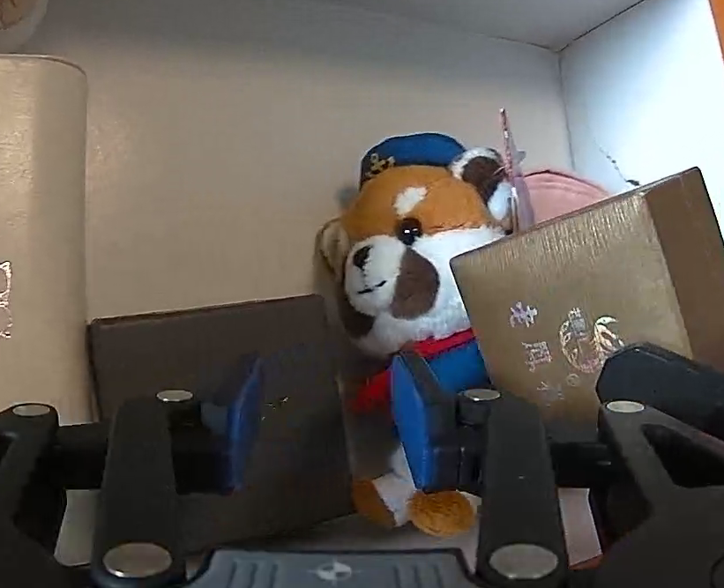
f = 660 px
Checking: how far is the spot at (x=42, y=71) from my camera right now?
0.181 m.

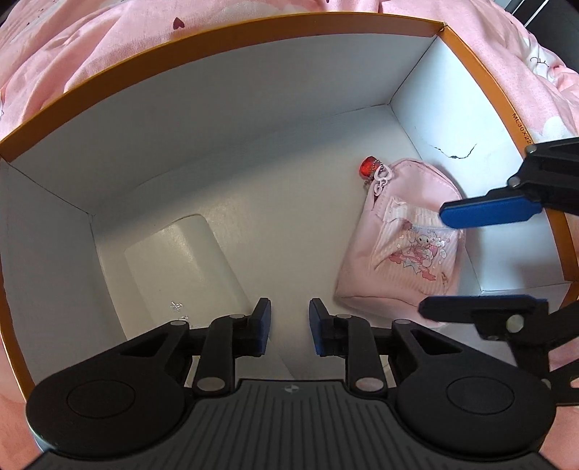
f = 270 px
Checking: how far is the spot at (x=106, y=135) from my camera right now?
0.113 m.

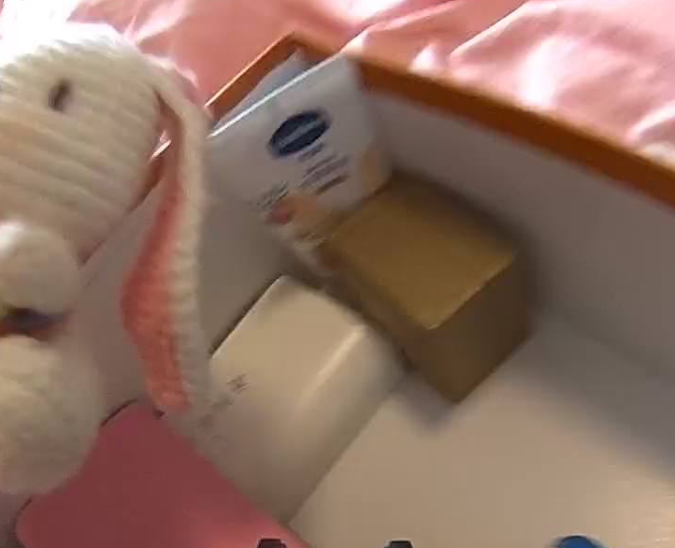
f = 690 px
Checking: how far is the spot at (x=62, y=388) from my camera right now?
0.117 m.

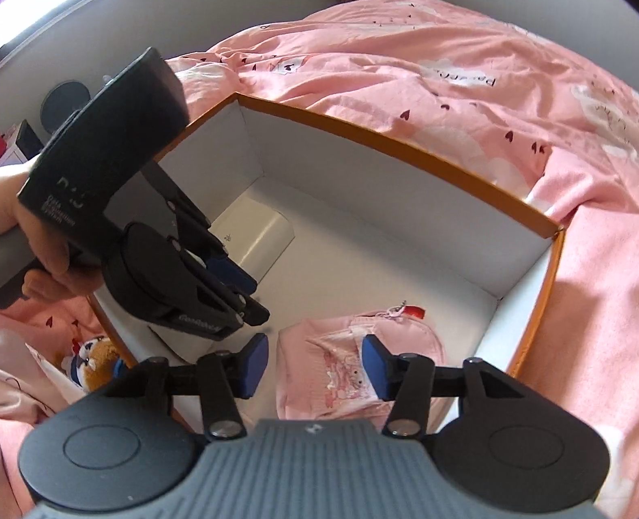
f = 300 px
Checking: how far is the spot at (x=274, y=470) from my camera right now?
0.043 m.

